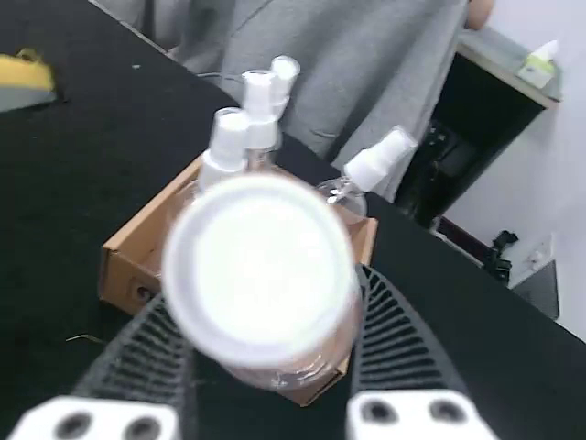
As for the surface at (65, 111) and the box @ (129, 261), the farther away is the surface at (65, 111).
